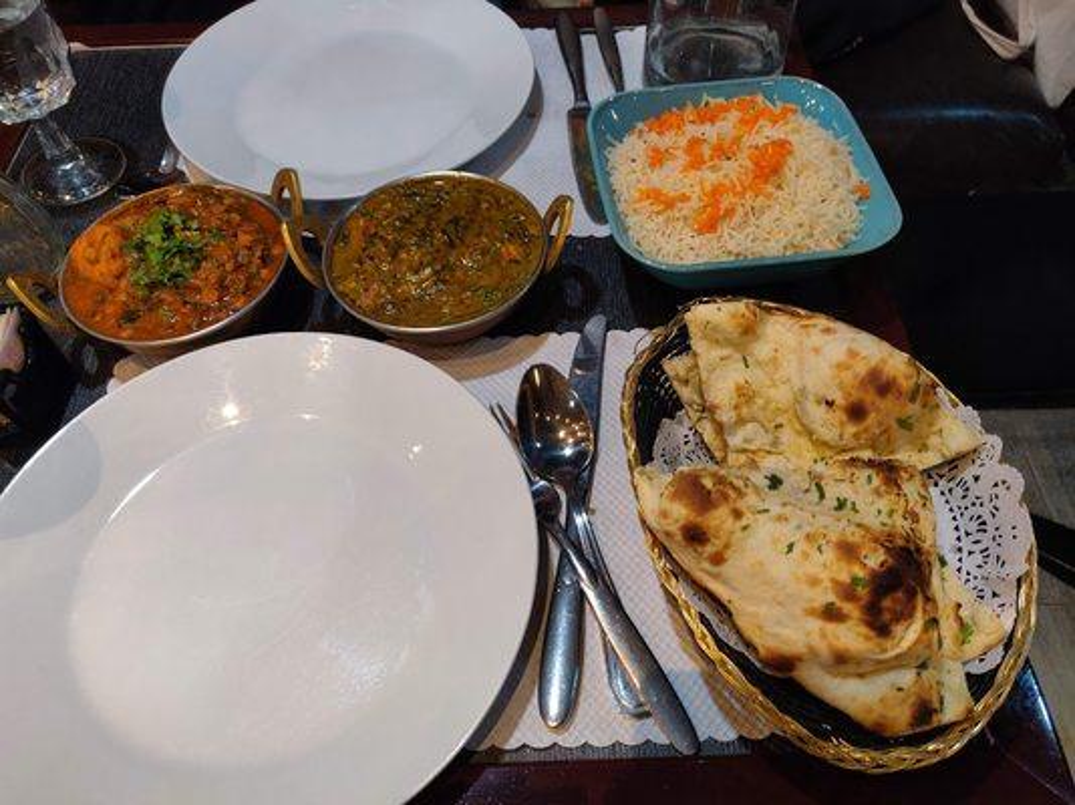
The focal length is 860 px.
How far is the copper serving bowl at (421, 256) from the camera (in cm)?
50.0
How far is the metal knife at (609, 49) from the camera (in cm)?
66.4
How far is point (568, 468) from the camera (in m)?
0.459
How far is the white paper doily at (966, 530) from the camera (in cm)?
39.6
